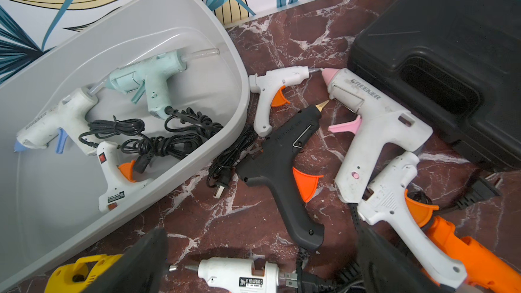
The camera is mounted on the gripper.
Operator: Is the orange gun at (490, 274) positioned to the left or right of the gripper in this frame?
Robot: right
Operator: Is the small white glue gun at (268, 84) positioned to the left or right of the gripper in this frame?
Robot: right
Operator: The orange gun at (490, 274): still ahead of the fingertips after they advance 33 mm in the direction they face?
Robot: yep
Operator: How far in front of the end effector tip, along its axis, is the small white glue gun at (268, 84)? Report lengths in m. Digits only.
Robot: 0.26
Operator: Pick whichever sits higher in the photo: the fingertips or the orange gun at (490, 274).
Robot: the fingertips
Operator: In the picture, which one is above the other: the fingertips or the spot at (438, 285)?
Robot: the fingertips
